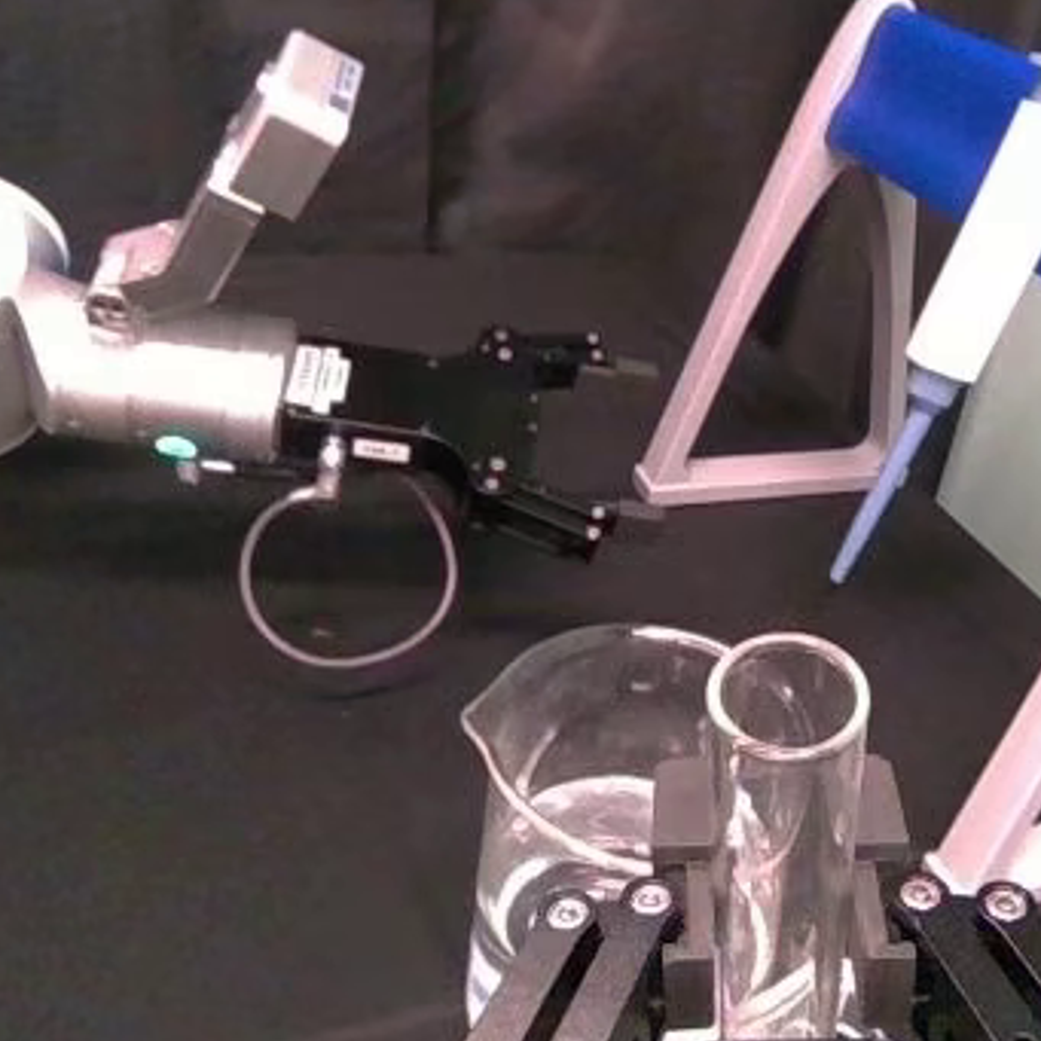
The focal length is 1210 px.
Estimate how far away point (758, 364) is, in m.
0.826
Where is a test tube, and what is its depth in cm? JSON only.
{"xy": [783, 694], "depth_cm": 14.2}
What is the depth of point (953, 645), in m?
0.589
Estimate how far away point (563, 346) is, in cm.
51.5
